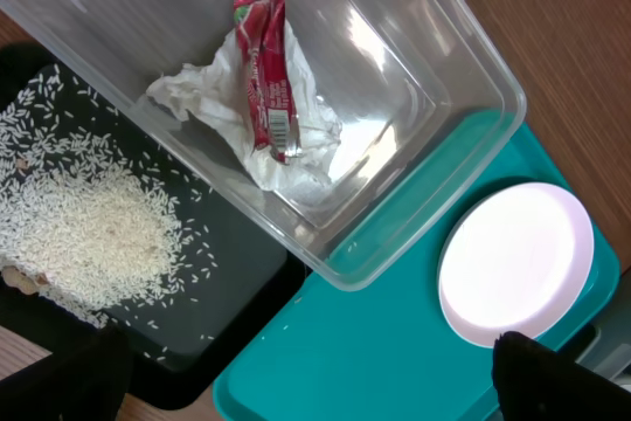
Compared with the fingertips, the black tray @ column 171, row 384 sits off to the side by 13.6 cm to the left.
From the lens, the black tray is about 35.8 cm away.
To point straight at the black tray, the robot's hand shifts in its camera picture down.
